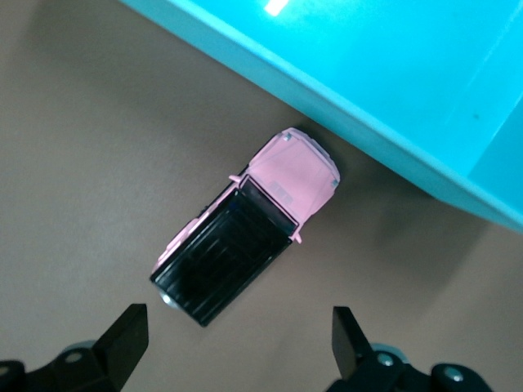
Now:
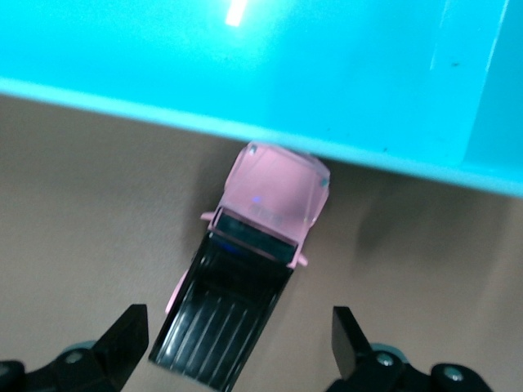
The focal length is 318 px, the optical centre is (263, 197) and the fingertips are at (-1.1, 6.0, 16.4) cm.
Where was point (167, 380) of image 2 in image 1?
[155, 301]
